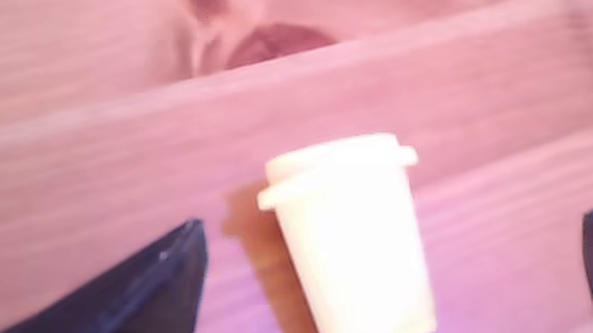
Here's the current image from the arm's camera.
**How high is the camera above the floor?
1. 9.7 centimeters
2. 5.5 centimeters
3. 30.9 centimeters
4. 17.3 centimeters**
4. 17.3 centimeters

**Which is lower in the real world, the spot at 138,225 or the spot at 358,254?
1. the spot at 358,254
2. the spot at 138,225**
2. the spot at 138,225

